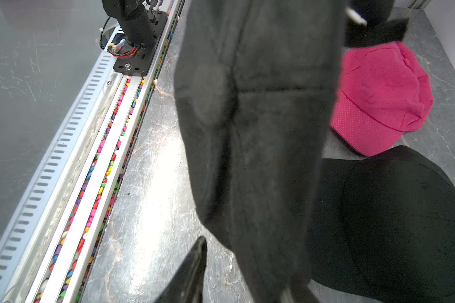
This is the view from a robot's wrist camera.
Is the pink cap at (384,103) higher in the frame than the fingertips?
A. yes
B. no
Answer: A
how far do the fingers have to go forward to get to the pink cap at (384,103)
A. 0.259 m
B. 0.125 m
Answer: A
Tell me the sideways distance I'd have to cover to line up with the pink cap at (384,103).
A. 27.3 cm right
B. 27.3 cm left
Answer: A
